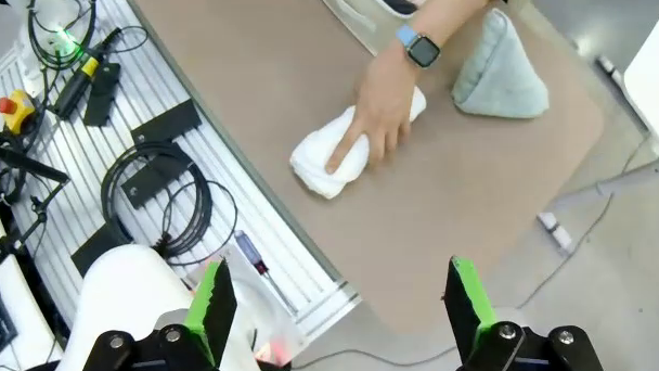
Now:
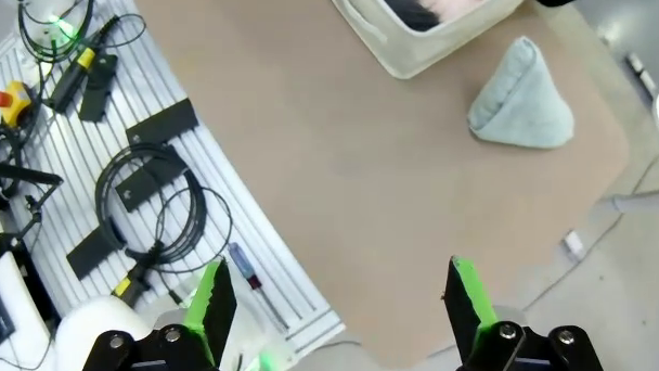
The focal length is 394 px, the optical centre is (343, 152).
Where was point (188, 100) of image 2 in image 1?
[190, 101]
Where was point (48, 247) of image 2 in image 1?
[51, 250]
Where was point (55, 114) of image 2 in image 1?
[59, 121]
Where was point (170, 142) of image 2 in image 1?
[175, 140]
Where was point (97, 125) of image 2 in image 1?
[101, 129]
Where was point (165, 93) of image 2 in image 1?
[168, 96]
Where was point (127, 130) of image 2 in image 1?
[132, 131]
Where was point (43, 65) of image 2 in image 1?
[49, 72]
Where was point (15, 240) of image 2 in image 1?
[19, 242]
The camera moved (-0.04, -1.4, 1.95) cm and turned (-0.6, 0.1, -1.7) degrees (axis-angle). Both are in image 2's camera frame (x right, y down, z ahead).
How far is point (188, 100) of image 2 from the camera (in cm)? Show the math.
Same point in image 1: (190, 101)
Lens distortion: too large to triangulate
Estimated depth ~ 72.2 cm
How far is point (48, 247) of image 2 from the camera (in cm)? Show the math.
Same point in image 1: (51, 250)
Lens distortion: too large to triangulate
Estimated depth ~ 65.4 cm
